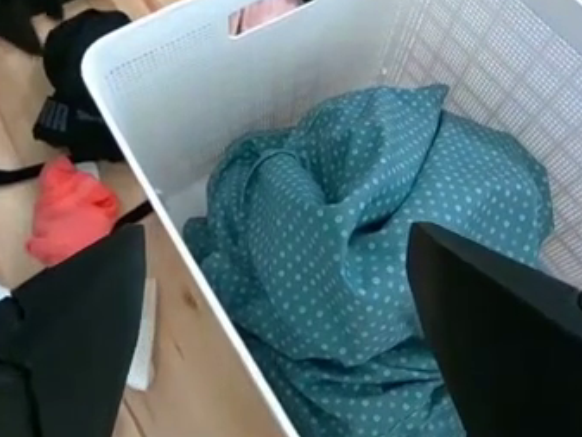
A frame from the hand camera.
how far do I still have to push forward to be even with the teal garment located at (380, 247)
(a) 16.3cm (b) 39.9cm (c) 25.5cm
(a) 16.3cm
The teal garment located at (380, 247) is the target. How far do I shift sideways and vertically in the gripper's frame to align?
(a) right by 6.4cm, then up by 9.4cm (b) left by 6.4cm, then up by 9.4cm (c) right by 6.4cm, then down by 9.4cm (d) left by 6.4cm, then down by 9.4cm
(c) right by 6.4cm, then down by 9.4cm
